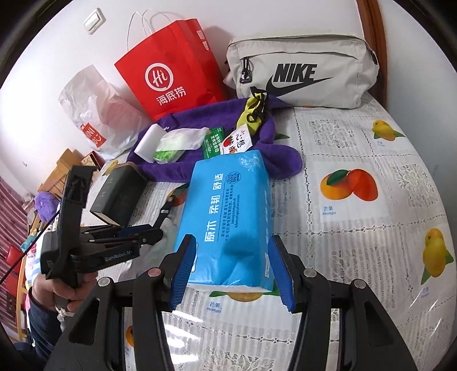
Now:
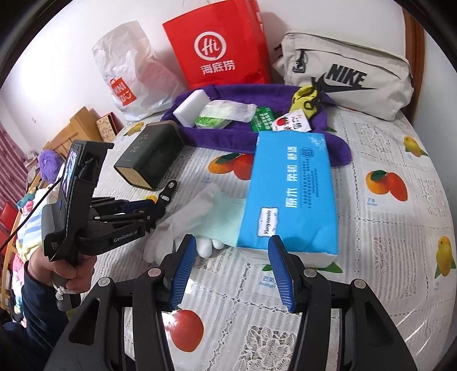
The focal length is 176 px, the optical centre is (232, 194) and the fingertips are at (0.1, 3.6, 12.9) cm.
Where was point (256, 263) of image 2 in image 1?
[203, 289]
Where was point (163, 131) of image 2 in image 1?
[124, 174]
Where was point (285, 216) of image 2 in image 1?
[203, 251]
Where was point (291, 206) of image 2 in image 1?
[209, 240]
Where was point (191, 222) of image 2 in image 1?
[151, 255]
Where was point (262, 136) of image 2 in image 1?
[196, 167]
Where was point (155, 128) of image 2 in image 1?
[118, 171]
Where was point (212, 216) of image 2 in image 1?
[163, 250]
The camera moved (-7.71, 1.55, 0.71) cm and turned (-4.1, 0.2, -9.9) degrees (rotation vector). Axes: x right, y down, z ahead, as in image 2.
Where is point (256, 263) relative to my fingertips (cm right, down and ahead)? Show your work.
Same point in image 1: (203, 289)
Lens distortion: too large to triangulate
Depth ≈ 17.4 cm
Right of the camera ≈ 2.5 cm
Down from the camera ≈ 7.2 cm
Offset = (right, down, depth) - fingertips = (2.5, 7.2, 17.4) - (0.1, 3.6, 12.9) = (2.4, 3.6, 4.5) cm
Between the fingers? no
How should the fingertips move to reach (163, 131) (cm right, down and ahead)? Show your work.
Same point in image 1: (124, 174)
Lens distortion: too large to triangulate
Depth ≈ 27.7 cm
Right of the camera ≈ -12.0 cm
Down from the camera ≈ -11.0 cm
Offset = (right, down, depth) - fingertips = (-12.0, -11.0, 27.7) - (0.1, 3.6, 12.9) = (-12.1, -14.6, 14.8) cm
Between the fingers? no
